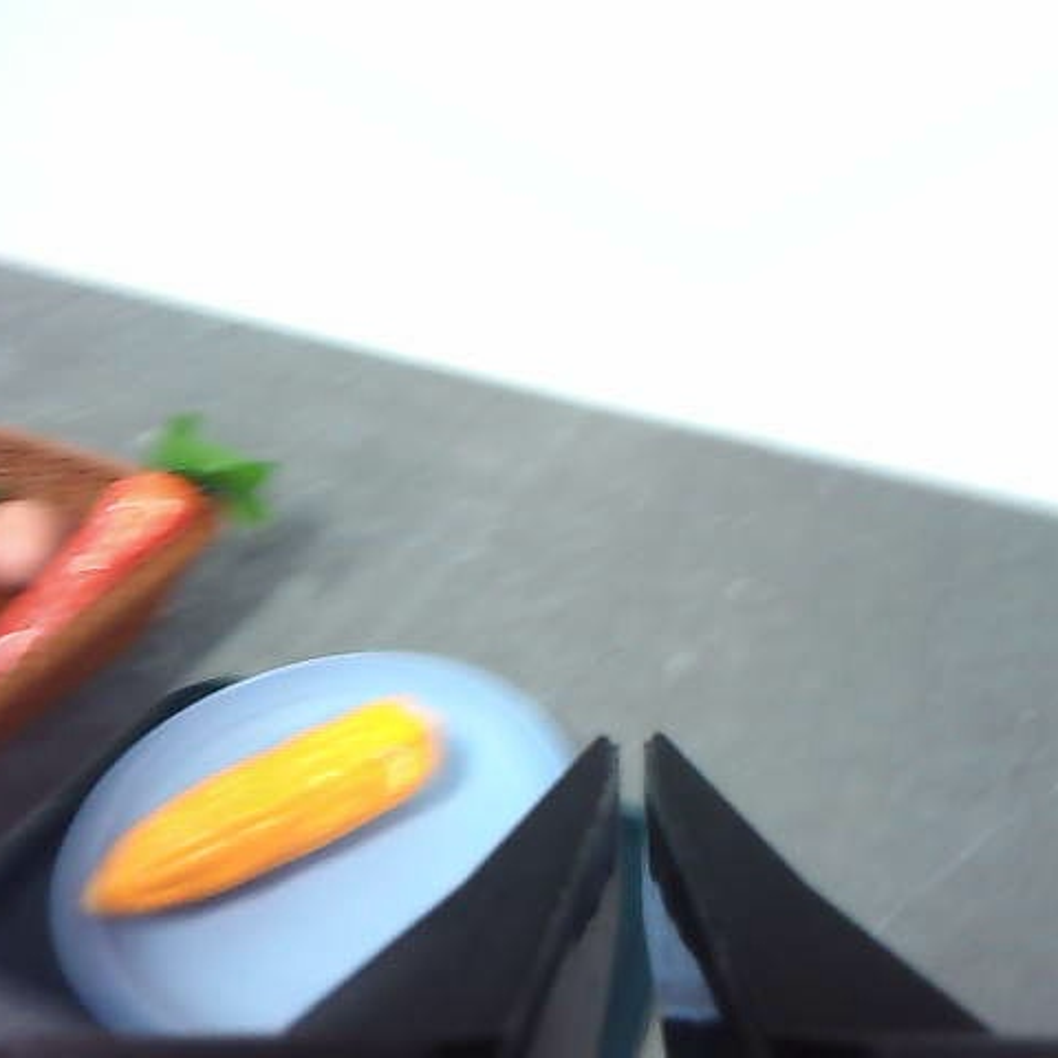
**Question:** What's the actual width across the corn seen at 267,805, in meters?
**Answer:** Probably around 0.044 m.

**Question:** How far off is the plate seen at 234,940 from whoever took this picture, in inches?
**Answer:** It's roughly 15.2 in from the lens.

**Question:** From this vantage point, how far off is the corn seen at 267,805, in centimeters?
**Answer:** I'd say 39.2 cm.

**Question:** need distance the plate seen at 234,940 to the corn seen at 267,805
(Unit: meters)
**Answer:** That's roughly 0.052 m.

